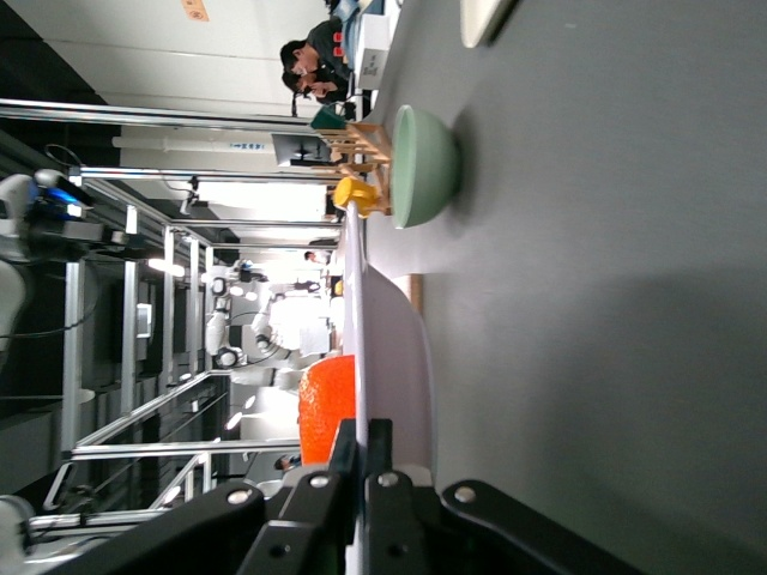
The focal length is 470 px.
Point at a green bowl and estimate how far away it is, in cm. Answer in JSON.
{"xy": [427, 158], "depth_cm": 45.4}
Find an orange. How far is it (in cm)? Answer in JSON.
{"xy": [326, 389], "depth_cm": 21.1}
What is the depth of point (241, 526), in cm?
10.6
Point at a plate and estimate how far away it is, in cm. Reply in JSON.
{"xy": [485, 20], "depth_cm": 37.3}
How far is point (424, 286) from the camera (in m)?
0.639
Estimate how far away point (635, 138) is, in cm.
21.3
